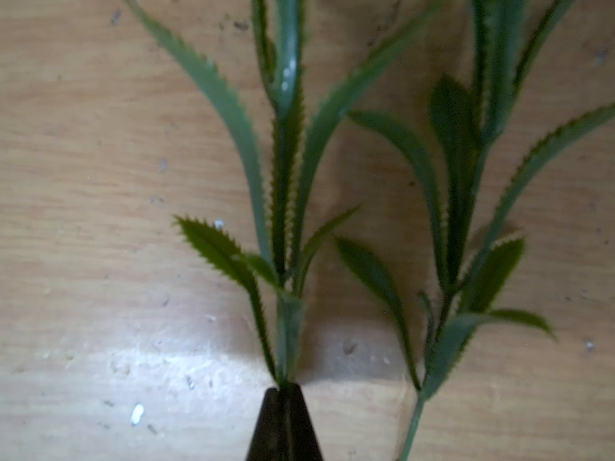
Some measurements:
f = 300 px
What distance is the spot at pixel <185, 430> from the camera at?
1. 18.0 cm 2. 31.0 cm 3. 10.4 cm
3
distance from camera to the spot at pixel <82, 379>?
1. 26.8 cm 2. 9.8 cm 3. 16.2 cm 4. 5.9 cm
2
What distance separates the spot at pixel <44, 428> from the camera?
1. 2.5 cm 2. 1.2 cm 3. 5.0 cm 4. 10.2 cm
4
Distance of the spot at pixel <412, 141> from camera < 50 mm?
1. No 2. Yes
1
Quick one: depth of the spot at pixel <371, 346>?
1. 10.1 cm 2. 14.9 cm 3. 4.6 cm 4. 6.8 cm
1
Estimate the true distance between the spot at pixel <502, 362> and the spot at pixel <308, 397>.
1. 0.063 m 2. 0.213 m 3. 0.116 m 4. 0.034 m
1
